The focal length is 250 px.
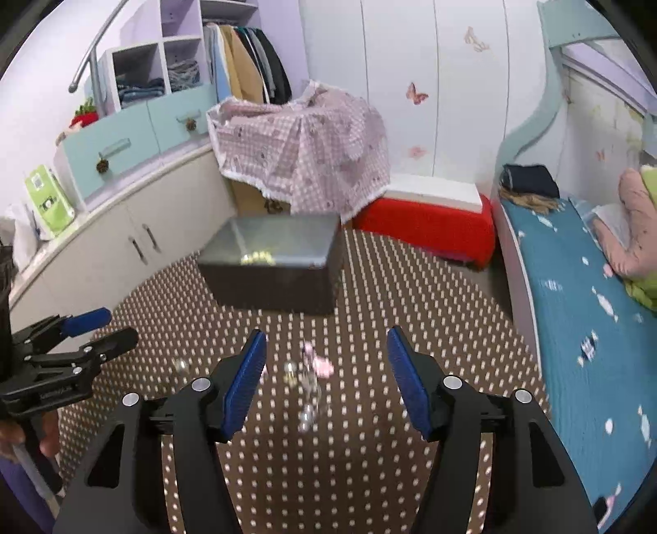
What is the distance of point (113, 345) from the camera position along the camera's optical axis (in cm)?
13.2

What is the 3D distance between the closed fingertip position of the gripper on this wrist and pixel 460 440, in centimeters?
8.8

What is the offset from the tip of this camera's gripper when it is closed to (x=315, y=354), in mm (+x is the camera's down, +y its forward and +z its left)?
(36, 93, 8)

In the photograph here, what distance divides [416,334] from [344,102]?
3.825ft

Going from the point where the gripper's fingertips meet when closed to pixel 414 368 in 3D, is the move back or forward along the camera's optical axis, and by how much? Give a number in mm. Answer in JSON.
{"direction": "back", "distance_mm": 46}

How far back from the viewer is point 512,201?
3.173 feet

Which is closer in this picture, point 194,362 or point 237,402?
point 237,402

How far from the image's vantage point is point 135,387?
20.3 centimetres

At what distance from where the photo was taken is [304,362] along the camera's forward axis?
218mm

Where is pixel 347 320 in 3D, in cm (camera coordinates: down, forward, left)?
(4.7, 25.6, -2.4)

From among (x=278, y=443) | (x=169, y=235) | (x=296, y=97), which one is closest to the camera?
(x=278, y=443)

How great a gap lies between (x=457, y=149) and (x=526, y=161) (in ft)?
1.43

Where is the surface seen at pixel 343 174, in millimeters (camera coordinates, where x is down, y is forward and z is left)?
(-415, 1007, -85)

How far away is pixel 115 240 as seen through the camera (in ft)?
2.07

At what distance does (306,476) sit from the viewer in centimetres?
14.4

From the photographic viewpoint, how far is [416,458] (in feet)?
0.47

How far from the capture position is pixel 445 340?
8.64 inches

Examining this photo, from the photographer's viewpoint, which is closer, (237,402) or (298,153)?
(237,402)

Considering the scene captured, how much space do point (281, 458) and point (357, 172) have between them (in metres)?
1.14

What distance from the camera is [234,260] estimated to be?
0.775ft

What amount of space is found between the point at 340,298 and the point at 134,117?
100.9 cm

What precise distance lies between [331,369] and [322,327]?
0.05 meters

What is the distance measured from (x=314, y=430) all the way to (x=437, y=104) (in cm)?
151.1

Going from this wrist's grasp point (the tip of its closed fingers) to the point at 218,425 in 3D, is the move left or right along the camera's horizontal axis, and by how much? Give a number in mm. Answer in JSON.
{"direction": "left", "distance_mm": 31}

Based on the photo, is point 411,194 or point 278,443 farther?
point 411,194

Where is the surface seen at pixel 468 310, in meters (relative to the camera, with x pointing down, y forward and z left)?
(0.039, 0.240, -0.156)

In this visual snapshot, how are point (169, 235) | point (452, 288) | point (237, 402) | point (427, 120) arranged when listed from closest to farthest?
point (237, 402) < point (452, 288) < point (169, 235) < point (427, 120)
